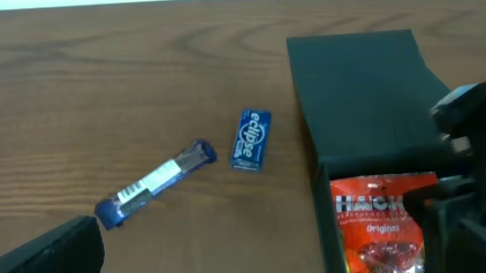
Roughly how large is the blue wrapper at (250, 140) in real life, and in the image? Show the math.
Real size ≈ 7.8 cm
Edges: (245, 169), (256, 110)
Size in pixels = √((256 − 245)² + (169 − 110)²) = 60 px
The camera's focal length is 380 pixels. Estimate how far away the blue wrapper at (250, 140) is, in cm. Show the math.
Depth = focal length × real size / size in pixels = 380 × 7.8 / 60 = 49.4 cm
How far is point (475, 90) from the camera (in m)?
0.239
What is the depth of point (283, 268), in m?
0.403
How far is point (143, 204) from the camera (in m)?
0.420
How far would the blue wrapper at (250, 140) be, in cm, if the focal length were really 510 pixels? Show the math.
Depth = focal length × real size / size in pixels = 510 × 7.8 / 60 = 66.3 cm
